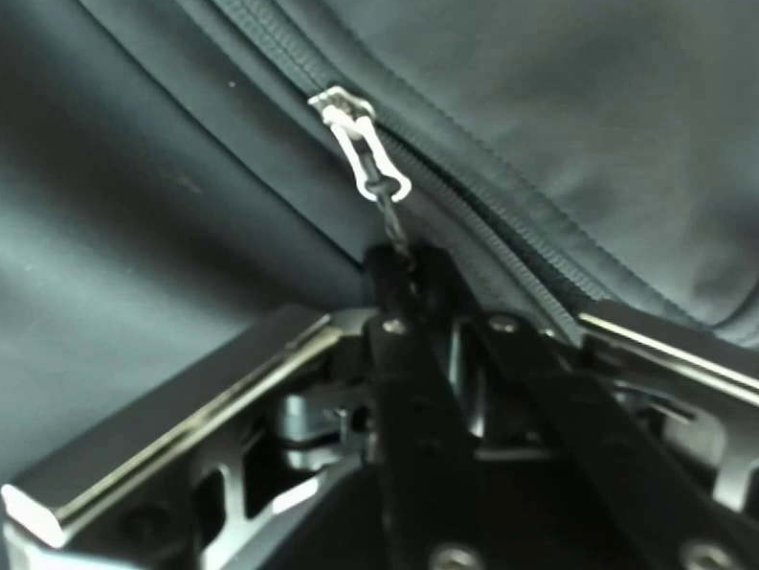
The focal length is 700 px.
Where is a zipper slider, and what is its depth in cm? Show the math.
Pixel: (349, 113)
Edge pixels: (330, 87), (395, 201)
Apparent size = √((395 − 330)² + (201 − 87)²) = 131 px
True size ≈ 3.2 cm
Distance = focal length × true size ÷ apparent size = 700 × 3.2 ÷ 131 = 17.1 cm
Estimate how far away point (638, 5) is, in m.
0.162
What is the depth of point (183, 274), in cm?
17.5
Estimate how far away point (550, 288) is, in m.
0.182
